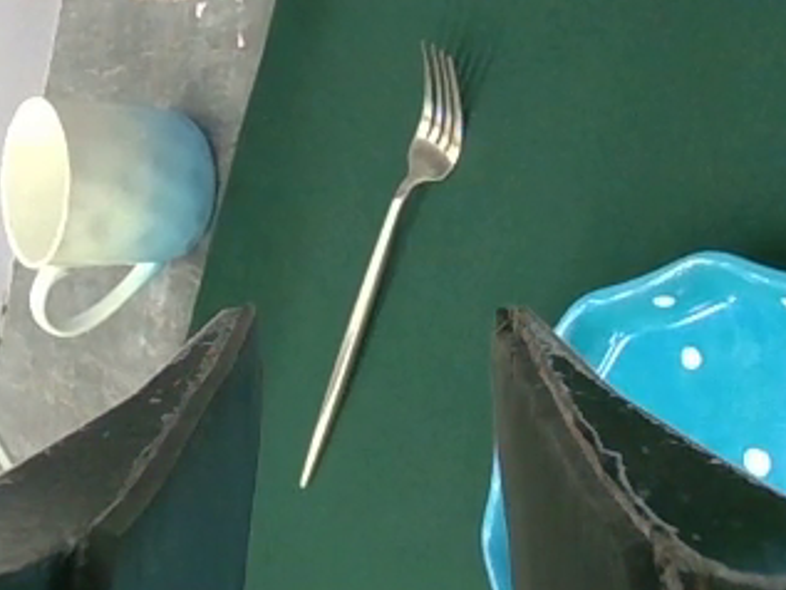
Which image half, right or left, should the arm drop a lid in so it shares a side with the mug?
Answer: Left
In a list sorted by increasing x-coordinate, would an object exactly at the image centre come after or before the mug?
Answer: After
